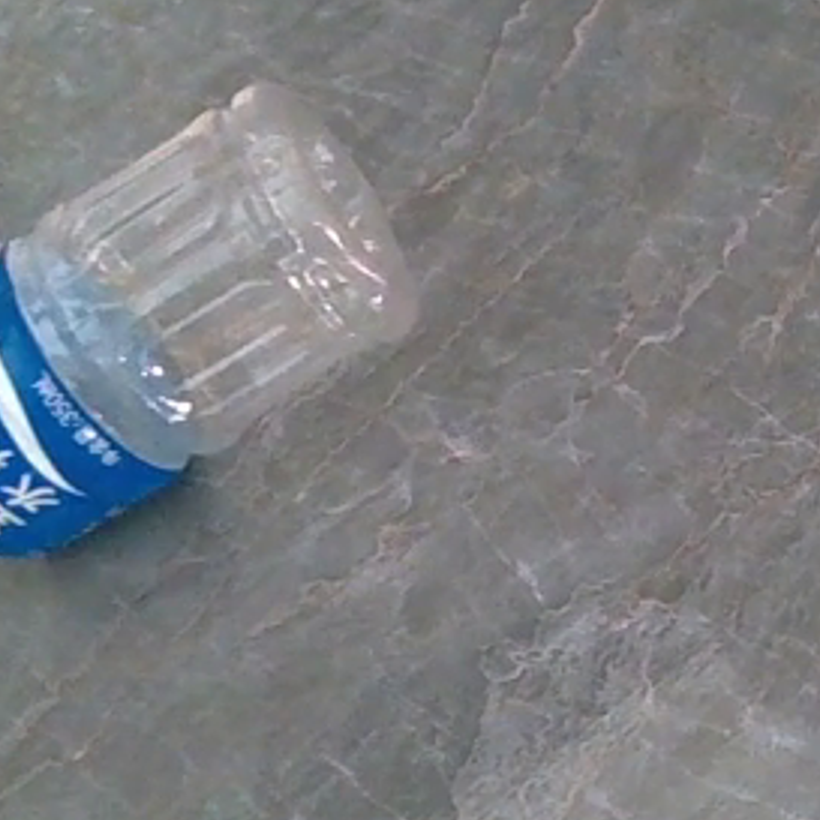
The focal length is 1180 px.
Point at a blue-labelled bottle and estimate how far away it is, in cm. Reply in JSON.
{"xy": [193, 292], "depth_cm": 25.1}
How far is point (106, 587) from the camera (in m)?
0.298
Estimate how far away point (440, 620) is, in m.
0.283
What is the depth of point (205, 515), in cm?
30.3
